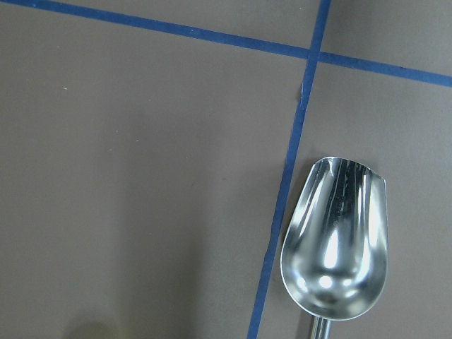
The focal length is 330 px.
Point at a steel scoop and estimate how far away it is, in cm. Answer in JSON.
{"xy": [335, 247], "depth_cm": 31.6}
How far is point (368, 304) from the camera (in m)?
0.300
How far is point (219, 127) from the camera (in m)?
0.333
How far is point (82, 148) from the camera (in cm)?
34.0
